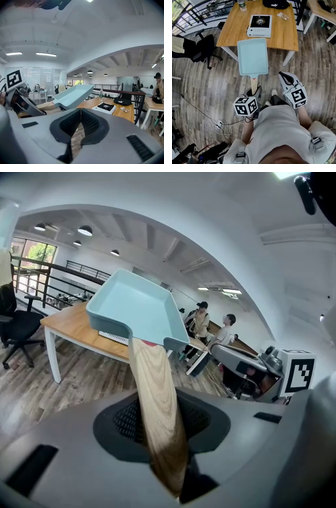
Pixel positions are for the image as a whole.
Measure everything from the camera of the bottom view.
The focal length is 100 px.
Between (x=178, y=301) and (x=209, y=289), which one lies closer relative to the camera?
(x=209, y=289)

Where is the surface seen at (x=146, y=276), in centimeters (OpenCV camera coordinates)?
(-142.6, -436.5, 598.9)

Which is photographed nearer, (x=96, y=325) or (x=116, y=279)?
(x=96, y=325)

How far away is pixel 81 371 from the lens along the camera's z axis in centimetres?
93.7

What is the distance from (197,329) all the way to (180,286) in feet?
17.171

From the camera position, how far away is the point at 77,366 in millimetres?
944

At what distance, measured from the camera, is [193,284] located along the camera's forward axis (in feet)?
20.608

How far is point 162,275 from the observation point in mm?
5797

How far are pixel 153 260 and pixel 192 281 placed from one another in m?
2.945

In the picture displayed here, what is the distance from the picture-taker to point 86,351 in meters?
1.215

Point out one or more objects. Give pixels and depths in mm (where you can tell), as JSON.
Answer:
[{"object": "handle", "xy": [158, 401]}, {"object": "pan", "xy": [136, 310], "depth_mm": 194}]

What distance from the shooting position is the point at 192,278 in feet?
19.838

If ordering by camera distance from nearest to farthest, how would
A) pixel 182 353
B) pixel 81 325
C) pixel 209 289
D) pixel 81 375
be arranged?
pixel 81 325
pixel 81 375
pixel 182 353
pixel 209 289

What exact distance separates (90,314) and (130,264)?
7076 millimetres

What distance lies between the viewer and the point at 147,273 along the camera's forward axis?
230.79 inches

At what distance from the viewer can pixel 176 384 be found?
1776 mm

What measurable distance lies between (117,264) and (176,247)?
12.078 ft

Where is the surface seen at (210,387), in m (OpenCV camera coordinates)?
(1.065, 1.172, 2.263)
